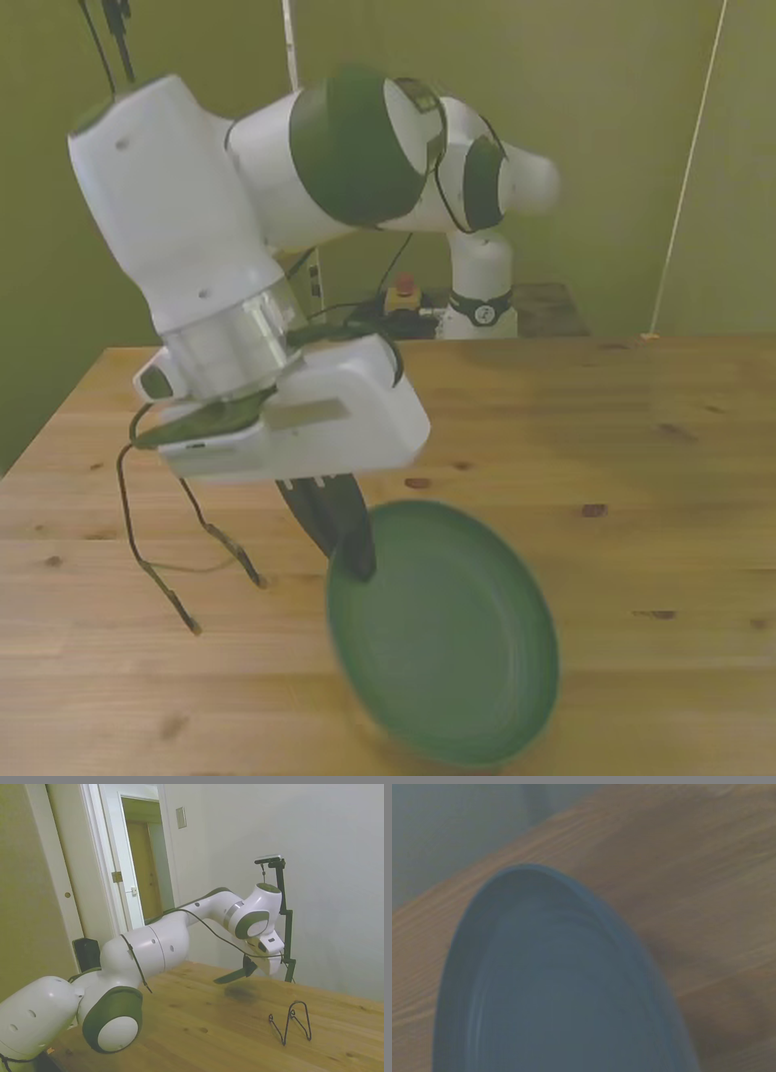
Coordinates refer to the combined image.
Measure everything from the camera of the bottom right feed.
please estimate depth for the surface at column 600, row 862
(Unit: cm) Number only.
28.2
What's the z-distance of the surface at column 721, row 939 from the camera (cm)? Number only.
24.6
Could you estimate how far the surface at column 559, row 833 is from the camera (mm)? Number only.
297
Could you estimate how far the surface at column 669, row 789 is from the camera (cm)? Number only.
26.9
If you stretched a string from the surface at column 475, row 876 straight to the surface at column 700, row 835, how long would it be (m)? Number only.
0.155
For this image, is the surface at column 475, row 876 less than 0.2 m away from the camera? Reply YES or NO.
NO
